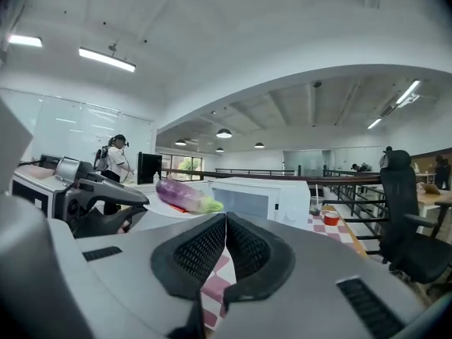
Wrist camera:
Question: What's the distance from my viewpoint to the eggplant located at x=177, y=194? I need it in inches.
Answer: 8.3

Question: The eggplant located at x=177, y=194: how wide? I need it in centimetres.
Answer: 4.2

